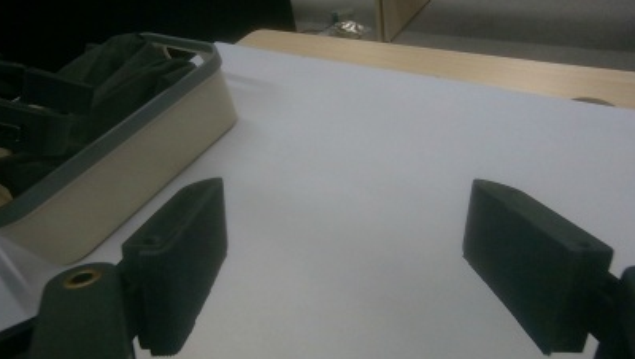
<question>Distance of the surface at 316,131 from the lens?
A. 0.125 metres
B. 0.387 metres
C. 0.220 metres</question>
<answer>B.</answer>
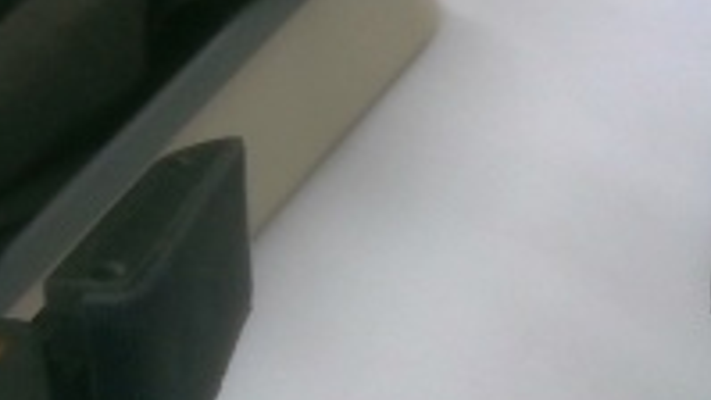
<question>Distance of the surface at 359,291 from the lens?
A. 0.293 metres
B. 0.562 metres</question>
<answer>A.</answer>
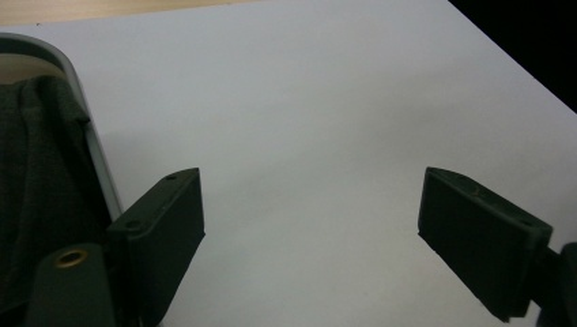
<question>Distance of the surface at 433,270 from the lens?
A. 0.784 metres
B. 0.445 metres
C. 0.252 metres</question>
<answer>C.</answer>
